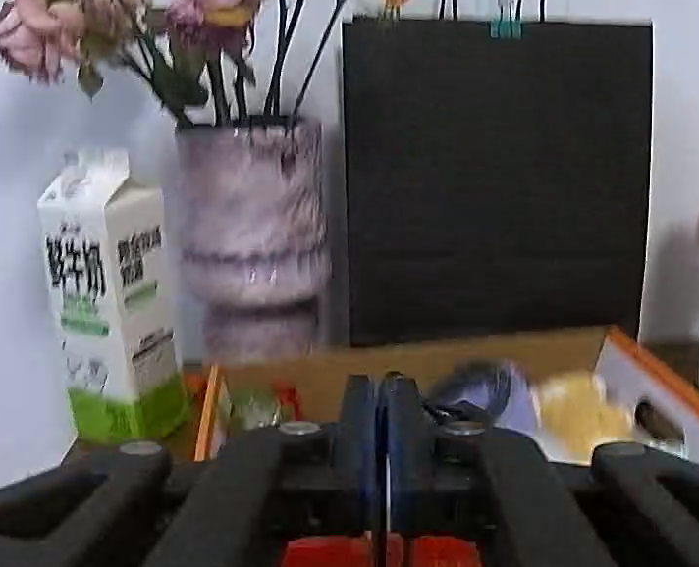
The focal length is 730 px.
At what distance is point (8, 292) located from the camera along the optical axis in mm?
745

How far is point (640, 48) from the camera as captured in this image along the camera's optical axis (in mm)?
534

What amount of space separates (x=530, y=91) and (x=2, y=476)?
752mm

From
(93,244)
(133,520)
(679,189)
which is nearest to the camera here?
(133,520)

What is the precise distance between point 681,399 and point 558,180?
20.7cm

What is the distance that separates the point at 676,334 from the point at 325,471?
725mm

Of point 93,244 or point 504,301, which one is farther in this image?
point 504,301

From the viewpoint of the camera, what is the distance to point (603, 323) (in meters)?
0.61

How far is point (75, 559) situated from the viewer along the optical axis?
6.9 cm

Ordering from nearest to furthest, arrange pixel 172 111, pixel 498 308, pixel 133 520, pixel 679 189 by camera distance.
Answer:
1. pixel 133 520
2. pixel 172 111
3. pixel 498 308
4. pixel 679 189

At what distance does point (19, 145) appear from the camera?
27.29 inches

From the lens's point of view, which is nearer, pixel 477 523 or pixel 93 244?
pixel 477 523

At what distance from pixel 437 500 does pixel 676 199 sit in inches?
26.95

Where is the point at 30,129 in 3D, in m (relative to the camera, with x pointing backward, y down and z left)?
(-0.688, -0.151, 0.327)

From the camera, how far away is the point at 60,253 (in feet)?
1.69

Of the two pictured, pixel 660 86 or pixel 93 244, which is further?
pixel 660 86

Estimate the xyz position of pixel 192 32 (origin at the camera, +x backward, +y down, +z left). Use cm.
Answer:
(-45.9, -16.4, 10.5)

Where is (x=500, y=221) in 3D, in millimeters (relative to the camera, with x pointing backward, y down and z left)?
(-590, -50, -123)

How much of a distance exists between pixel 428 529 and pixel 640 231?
0.54 meters

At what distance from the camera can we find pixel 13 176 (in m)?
0.70

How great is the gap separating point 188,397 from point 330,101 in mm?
298

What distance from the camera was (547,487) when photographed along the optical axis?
0.277ft

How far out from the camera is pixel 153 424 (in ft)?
1.84
